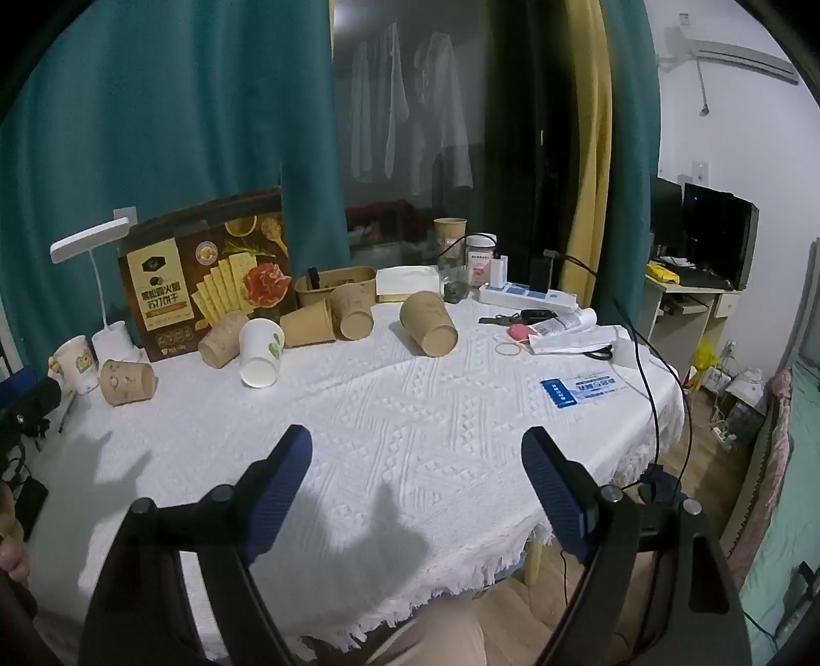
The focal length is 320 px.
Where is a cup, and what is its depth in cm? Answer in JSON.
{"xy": [425, 317], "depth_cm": 43.6}
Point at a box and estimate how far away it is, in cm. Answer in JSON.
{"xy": [195, 264], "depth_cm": 42.5}
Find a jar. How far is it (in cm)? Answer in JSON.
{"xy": [479, 246], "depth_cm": 63.0}
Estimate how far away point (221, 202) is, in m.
0.407
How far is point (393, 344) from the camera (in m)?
0.482
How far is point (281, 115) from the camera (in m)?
0.439
